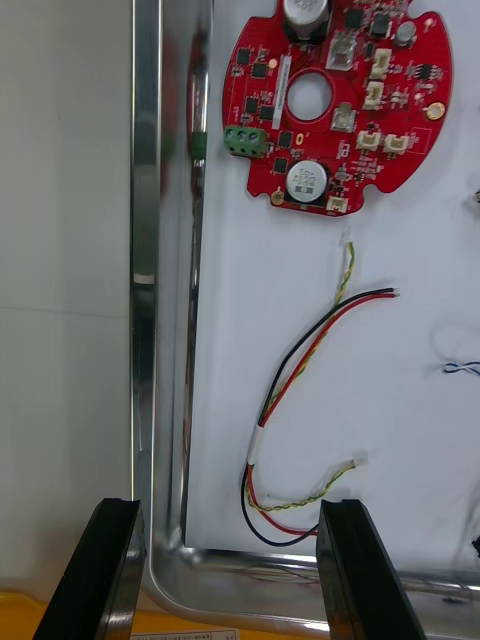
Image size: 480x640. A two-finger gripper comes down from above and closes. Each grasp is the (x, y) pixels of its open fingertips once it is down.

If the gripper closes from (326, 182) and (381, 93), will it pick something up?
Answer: No

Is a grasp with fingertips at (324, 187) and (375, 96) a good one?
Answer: No

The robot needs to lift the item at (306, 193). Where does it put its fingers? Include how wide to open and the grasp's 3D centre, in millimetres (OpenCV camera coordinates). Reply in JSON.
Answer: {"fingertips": [[283, 221], [337, 142]], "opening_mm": 37, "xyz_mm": [32, -57, 164]}

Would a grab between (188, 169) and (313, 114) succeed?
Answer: No

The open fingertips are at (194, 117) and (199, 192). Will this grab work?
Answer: No

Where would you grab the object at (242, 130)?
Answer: [[243, 184], [251, 100]]

